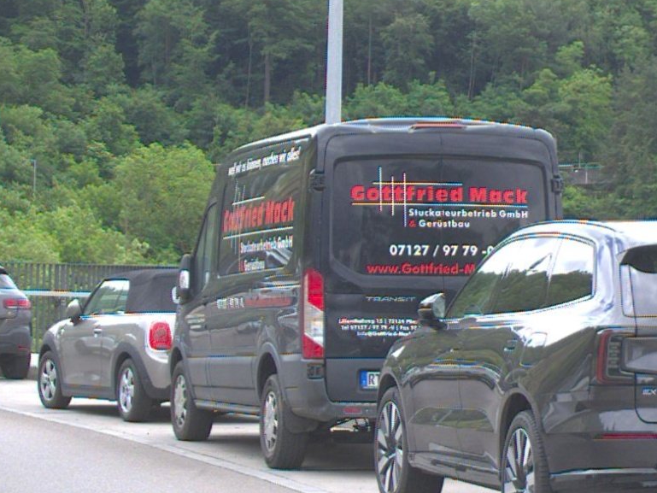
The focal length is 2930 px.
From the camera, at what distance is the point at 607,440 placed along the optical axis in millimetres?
14244

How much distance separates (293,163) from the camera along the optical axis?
2183 cm

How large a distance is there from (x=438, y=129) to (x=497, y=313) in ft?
13.2

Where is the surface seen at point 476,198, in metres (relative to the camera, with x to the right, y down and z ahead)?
(1.05, -0.34, 20.71)

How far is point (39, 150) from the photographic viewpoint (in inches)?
1626

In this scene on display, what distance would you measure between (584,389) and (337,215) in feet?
19.9

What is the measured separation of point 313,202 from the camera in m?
21.0

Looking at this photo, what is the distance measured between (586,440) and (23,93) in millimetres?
27228

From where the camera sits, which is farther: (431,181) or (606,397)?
(431,181)

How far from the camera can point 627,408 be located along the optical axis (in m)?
14.3

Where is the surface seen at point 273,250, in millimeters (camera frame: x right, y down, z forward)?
(-410, 35, 22114)

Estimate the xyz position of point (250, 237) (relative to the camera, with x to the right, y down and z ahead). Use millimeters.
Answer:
(-602, -70, 22619)

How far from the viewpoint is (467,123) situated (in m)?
20.7

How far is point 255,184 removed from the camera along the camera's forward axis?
74.8 feet

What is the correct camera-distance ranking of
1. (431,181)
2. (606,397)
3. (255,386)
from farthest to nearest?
(255,386) → (431,181) → (606,397)

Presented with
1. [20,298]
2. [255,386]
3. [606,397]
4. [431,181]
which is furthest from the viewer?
[20,298]

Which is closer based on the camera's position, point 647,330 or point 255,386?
point 647,330

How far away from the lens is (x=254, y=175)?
75.1 ft

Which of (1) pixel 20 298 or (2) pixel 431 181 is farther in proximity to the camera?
(1) pixel 20 298

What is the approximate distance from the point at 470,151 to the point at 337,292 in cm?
137

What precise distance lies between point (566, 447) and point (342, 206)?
6.07 m

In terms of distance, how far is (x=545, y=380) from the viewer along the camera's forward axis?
1500 cm

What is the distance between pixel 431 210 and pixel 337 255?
0.73m
